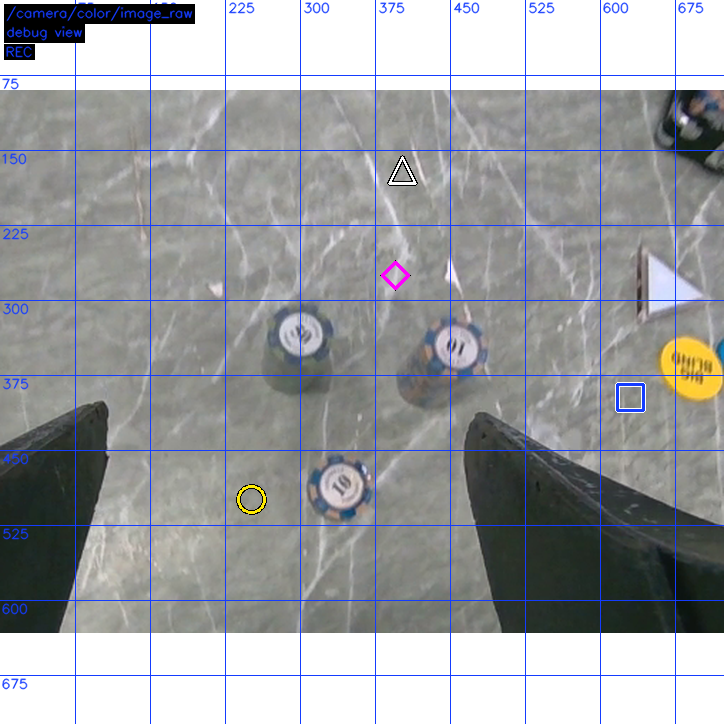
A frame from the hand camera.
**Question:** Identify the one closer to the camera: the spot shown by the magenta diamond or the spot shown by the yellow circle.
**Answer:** spot shown by the yellow circle

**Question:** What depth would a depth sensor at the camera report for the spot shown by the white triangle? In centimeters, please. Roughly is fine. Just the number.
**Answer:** 50

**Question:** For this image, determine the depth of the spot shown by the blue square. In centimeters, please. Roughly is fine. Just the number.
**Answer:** 47

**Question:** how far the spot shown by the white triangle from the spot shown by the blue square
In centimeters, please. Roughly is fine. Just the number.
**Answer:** 25

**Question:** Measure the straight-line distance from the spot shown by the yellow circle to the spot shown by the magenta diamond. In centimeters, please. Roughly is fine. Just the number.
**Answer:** 20

